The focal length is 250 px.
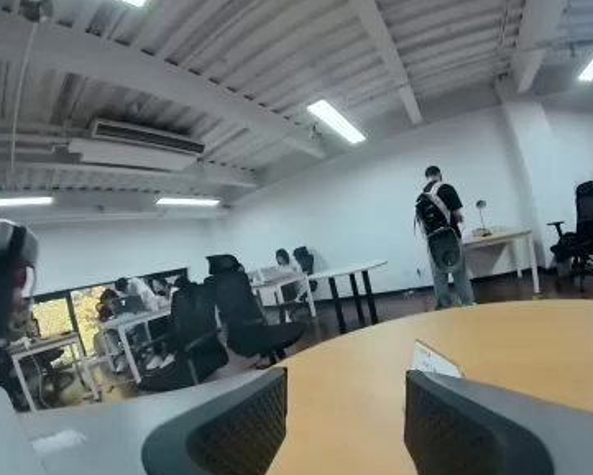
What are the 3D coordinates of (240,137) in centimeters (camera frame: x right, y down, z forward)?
(-91.5, -158.4, 385.3)

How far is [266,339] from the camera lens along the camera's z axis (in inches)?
74.30

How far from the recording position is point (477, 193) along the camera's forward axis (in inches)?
121.29

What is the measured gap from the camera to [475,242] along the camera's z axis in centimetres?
246.0

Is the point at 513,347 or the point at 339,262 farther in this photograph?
the point at 339,262

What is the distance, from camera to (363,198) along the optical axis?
4.15 meters

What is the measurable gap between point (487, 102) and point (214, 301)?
451.6 cm

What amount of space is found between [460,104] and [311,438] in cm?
448.5

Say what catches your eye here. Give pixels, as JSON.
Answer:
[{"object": "stand", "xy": [434, 360]}]

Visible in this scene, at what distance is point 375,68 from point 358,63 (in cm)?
25.1

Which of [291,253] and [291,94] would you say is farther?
[291,253]

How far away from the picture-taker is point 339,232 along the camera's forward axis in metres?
4.45

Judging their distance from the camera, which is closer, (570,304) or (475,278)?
(570,304)

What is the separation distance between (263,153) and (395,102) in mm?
2523

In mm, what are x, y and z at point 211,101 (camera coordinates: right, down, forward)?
(-949, -1446, 2487)

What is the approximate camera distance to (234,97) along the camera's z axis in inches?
107.92

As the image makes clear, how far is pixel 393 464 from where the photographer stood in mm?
227

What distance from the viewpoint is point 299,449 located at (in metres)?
0.31
